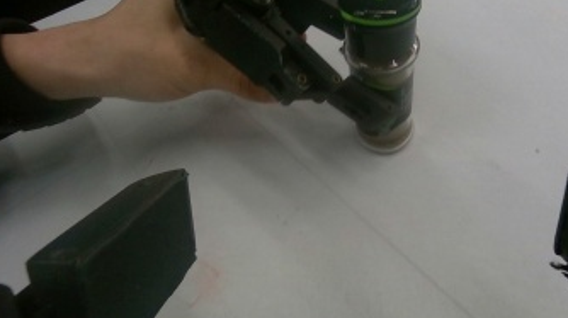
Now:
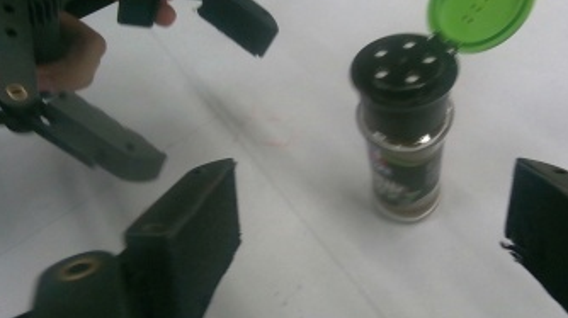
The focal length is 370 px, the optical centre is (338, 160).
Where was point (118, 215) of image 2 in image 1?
[127, 167]
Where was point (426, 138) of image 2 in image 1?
[398, 62]
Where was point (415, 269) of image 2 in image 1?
[395, 188]
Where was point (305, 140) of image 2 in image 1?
hidden
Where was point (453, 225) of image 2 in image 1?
[424, 153]
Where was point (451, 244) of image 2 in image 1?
[423, 167]
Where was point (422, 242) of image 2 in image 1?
[399, 168]
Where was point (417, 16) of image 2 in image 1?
out of view
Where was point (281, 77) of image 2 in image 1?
hidden
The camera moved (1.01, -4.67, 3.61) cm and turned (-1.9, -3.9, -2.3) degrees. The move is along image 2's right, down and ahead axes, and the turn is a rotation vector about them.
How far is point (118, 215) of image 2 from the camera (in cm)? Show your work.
In image 1: (127, 167)
Lens distortion: small
Corrected for the turn = (127, 167) rotated by (1.9, 3.9, 2.3) degrees = (159, 147)
Shift in y = 147 - 215 = -68 px
Pixels from centre = 147 - 160 = -13 px
Depth = (focal length · move down - pixels from centre · move ahead) / shift = (370 · (-4.67) - (-13) · 3.61) / (-68) = (-1727.9 - (-46.93)) / (-68) = -1680.97 / (-68) = 24.7 cm
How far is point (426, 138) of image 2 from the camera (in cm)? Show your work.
In image 1: (398, 62)
Lens distortion: small
Corrected for the turn = (398, 62) rotated by (1.9, 3.9, 2.3) degrees = (429, 50)
Shift in y = 50 - 138 = -88 px
Pixels from centre = 50 - 160 = -110 px
Depth = (focal length · move down - pixels from centre · move ahead) / shift = (370 · (-4.67) - (-110) · 3.61) / (-88) = (-1727.9 - (-397.1)) / (-88) = -1330.8 / (-88) = 15.1 cm
